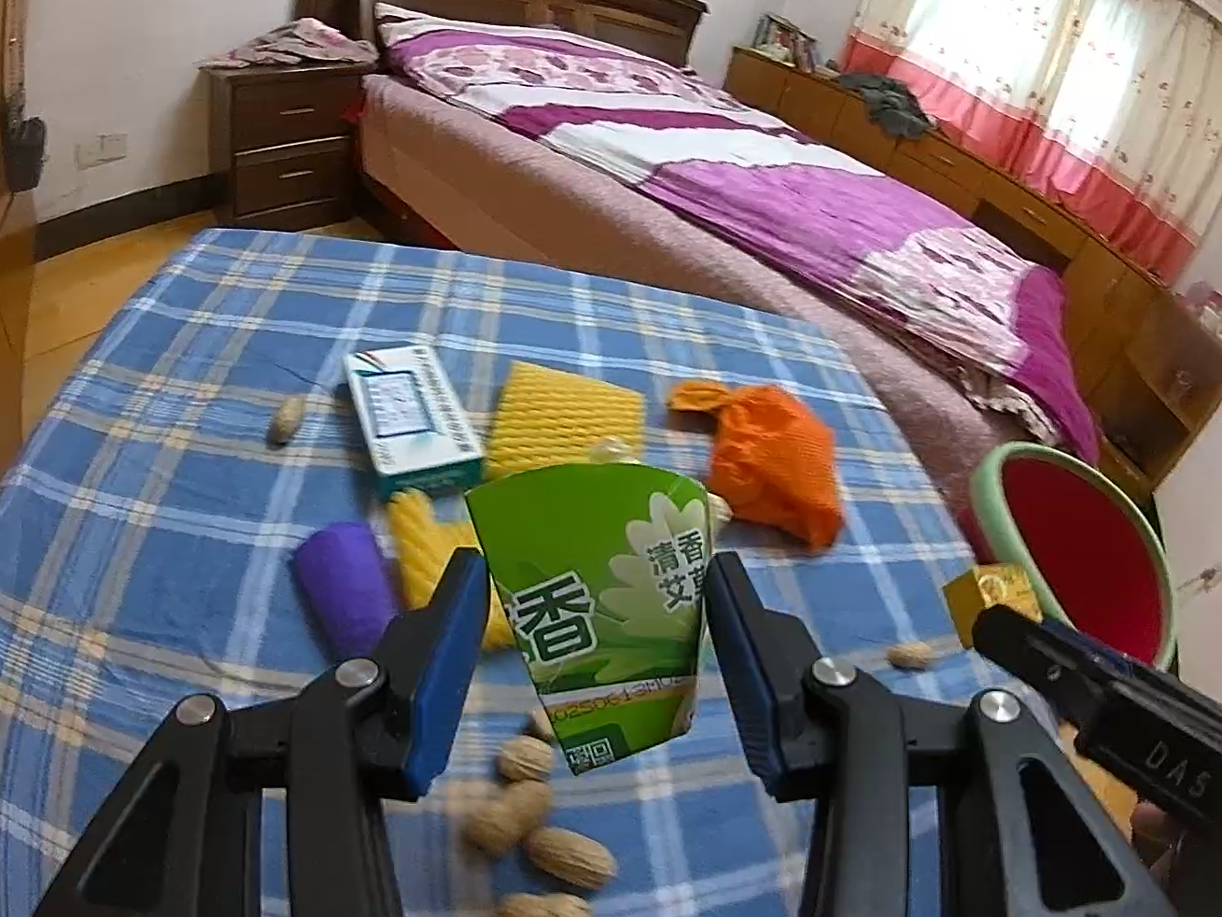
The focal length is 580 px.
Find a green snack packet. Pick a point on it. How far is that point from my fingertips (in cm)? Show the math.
Where the fingertips would meet: pixel (603, 565), depth: about 13.1 cm
Green snack packet: pixel (597, 555), depth: about 11.5 cm
Ahead = object depth - fingertip depth = 11.5 - 13.1 = -1.6 cm
Right of the fingertips: about -0.1 cm
Down from the fingertips: about -0.6 cm
Total distance = sqrt(ahead^2 + right^2 + down^2) = sqrt((-1.6)^2 + (-0.1)^2 + (-0.6)^2) = 1.7 cm
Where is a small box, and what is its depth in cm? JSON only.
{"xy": [421, 441], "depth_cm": 24.8}
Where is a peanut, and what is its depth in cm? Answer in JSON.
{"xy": [576, 858], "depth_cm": 13.8}
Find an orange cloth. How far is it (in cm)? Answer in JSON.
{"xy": [774, 449], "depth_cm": 27.1}
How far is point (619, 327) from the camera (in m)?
0.409
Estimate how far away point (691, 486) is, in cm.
12.0
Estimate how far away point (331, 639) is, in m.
0.183
